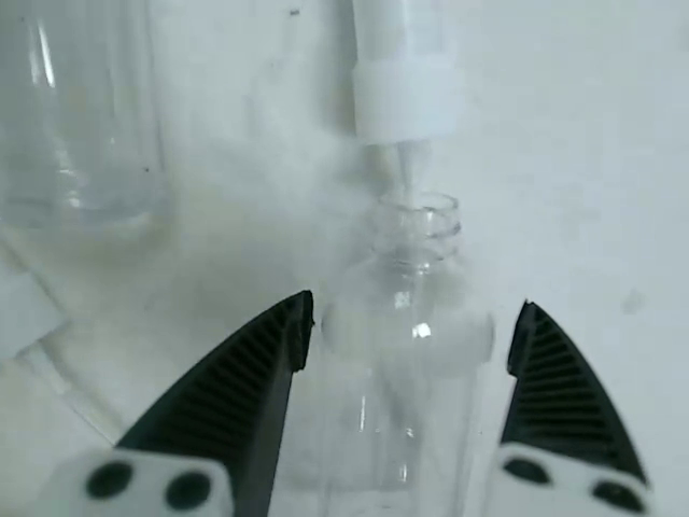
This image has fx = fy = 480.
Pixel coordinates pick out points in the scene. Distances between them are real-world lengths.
1. What is the Euclidean distance between the spot at (447, 155) and the spot at (387, 414)?
Roughly 8.5 centimetres.
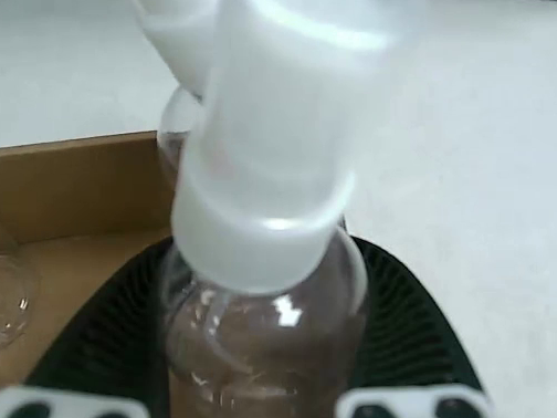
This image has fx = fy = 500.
2. What is the Euclidean distance between the spot at (132, 384) and the spot at (516, 241)?
Roughly 17.3 centimetres.
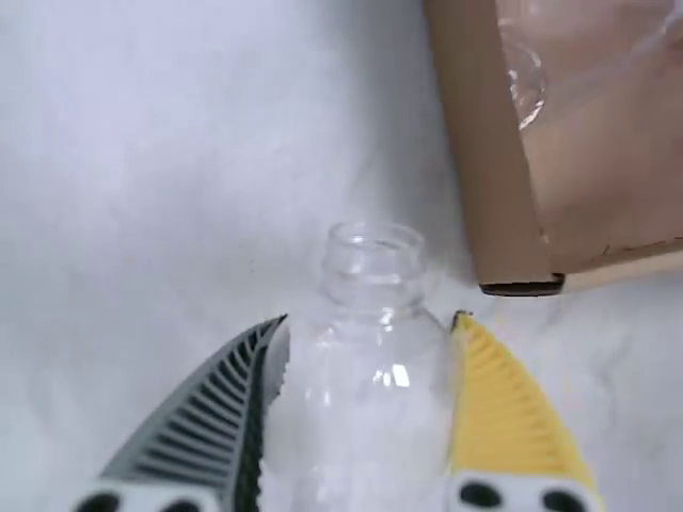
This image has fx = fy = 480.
3. What is the Euclidean distance between the spot at (163, 364) and the spot at (522, 65)?
Roughly 19.3 centimetres.
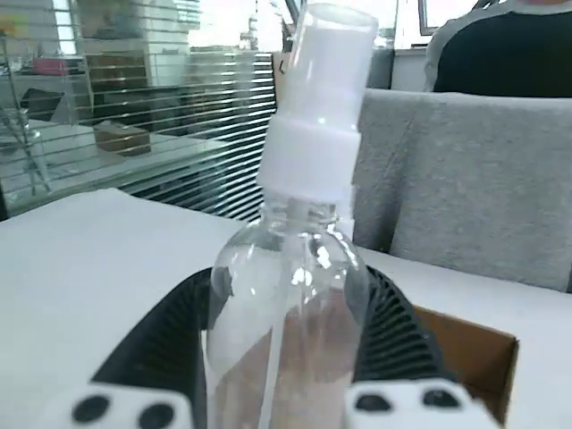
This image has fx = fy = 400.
4. What is the Euclidean distance between the bottle at (287, 331) and the spot at (33, 361)?
Roughly 35.5 centimetres.
